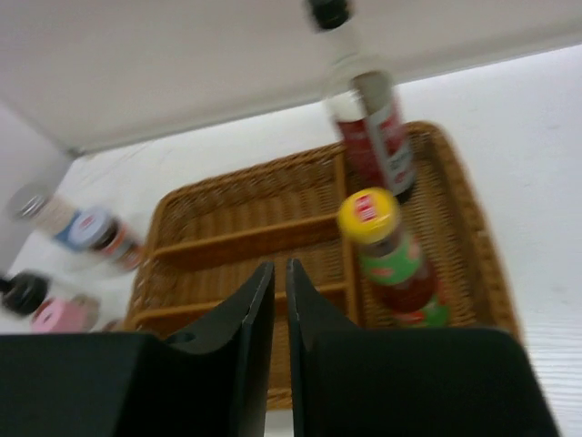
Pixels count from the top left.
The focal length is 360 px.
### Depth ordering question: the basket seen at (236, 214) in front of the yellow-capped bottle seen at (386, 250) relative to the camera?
no

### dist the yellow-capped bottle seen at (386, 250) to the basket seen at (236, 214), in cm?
approximately 32.6 centimetres

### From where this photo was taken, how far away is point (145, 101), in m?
approximately 0.704 metres

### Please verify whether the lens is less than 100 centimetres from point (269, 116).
yes

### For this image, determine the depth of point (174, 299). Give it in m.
approximately 0.475 metres

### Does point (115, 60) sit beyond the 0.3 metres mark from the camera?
yes

